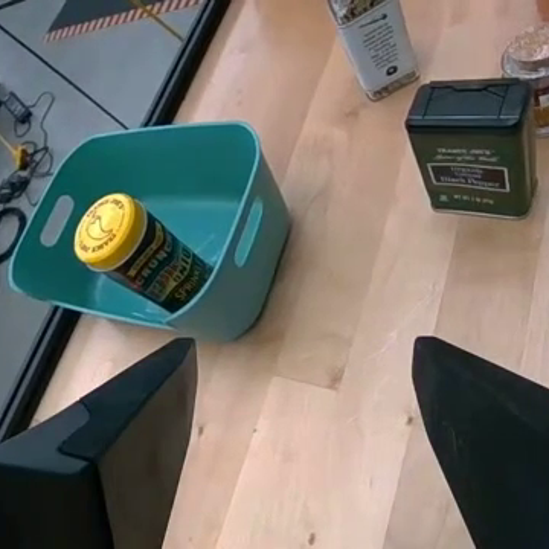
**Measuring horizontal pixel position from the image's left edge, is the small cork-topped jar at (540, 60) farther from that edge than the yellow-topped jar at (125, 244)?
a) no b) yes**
b) yes

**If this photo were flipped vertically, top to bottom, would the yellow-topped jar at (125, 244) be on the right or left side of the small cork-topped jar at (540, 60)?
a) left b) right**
a) left

